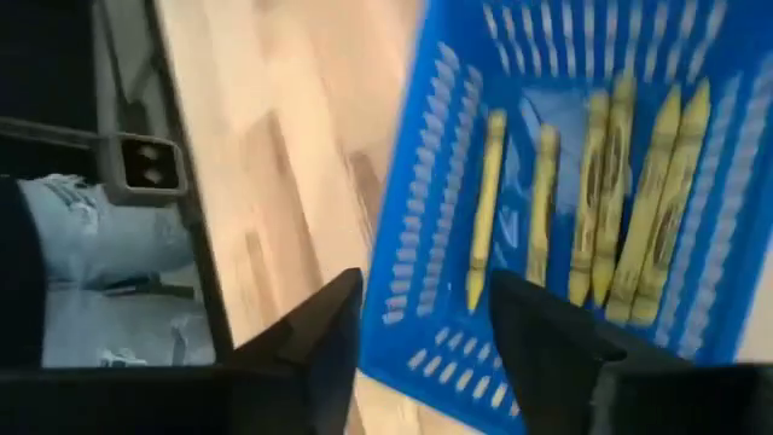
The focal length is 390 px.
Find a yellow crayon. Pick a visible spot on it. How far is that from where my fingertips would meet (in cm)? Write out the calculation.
Where the fingertips would meet: at (431, 283), depth ≈ 10.9 cm
Yellow crayon: at (498, 119), depth ≈ 18.1 cm
Ahead = object depth − fingertip depth = 18.1 − 10.9 = 7.2 cm
Right of the fingertips ≈ 3.8 cm
Down from the fingertips ≈ -6.4 cm
Distance = √(ahead² + right² + down²) = √(7.2² + 3.8² + (-6.4)²) = 10.4 cm
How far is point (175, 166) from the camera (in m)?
0.29
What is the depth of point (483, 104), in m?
0.19
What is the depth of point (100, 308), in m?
0.59
